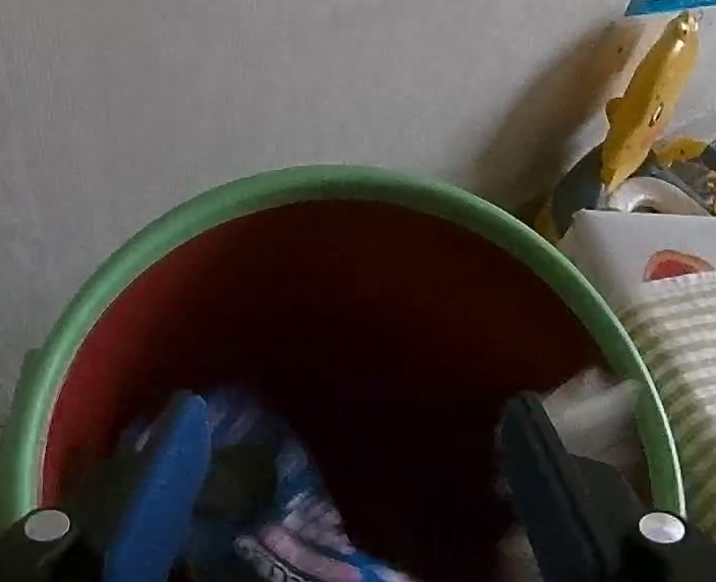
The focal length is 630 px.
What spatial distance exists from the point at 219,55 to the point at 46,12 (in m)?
0.119

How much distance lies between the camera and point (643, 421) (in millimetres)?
226

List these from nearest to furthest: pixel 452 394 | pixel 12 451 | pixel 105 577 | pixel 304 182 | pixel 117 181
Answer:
pixel 105 577 → pixel 12 451 → pixel 304 182 → pixel 452 394 → pixel 117 181

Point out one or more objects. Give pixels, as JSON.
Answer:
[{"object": "crumpled blue snack wrapper", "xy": [305, 564]}]

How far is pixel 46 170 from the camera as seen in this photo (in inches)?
13.50

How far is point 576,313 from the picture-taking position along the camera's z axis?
0.253m

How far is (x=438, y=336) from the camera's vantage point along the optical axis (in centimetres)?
29.5

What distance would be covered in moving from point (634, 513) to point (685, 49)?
0.706 meters

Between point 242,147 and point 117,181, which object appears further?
point 242,147

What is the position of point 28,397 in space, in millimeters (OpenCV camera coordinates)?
(-105, 35, 180)

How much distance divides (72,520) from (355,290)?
0.218 m

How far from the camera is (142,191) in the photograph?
1.348ft

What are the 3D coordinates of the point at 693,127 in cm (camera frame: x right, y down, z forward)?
(68.6, -32.4, 111.8)

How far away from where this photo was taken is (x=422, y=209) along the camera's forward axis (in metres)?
0.258

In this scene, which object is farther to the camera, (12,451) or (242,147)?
(242,147)

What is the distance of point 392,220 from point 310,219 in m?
0.034

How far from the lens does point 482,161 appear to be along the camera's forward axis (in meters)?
0.685

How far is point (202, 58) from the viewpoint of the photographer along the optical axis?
1.152 ft
